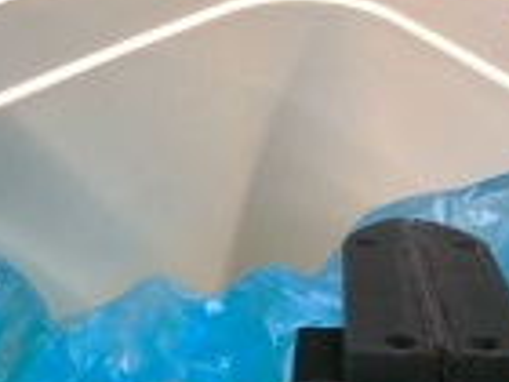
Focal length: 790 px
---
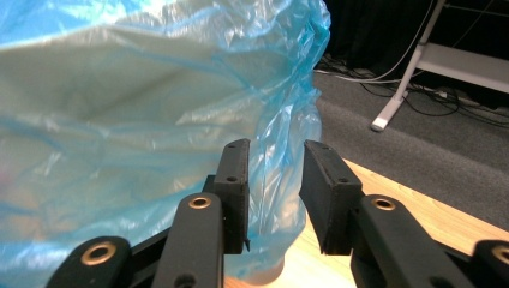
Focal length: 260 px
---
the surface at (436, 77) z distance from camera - 1723 mm
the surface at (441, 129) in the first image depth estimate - 219 mm
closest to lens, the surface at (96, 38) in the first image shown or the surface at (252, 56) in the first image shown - The surface at (96, 38) in the first image shown
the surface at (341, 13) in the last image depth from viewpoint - 1799 mm
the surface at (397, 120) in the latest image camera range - 1520 mm
